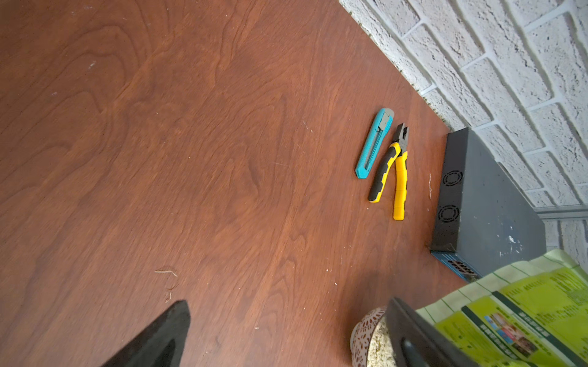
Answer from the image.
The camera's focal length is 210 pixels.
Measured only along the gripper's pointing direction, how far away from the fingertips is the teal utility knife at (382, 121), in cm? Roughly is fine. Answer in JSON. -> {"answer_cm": 32}
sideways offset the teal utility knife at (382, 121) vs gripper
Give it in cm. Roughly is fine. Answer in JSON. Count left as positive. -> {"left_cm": -17}
